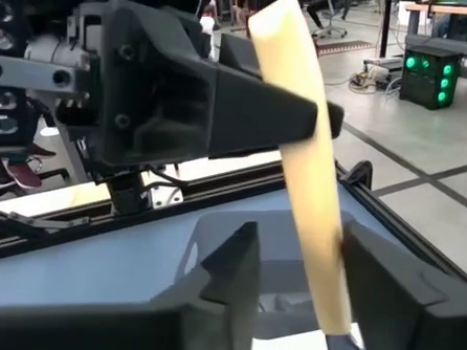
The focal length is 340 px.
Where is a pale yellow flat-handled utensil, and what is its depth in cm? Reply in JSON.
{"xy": [278, 25], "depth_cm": 10.5}
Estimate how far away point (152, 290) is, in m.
0.45
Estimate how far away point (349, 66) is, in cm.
433.1
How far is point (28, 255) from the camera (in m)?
0.53
